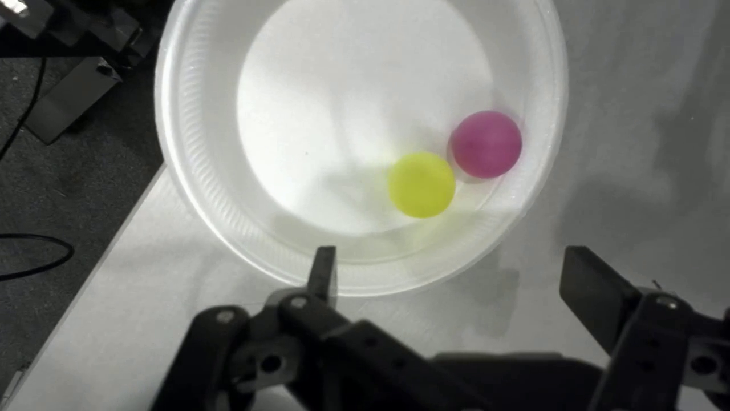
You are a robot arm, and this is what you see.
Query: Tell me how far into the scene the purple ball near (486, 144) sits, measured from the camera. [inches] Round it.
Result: Around 9 inches
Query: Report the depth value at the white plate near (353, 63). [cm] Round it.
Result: Around 24 centimeters
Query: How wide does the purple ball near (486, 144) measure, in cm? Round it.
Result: Around 4 centimeters
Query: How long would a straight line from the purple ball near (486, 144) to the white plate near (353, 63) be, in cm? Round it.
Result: Around 9 centimeters
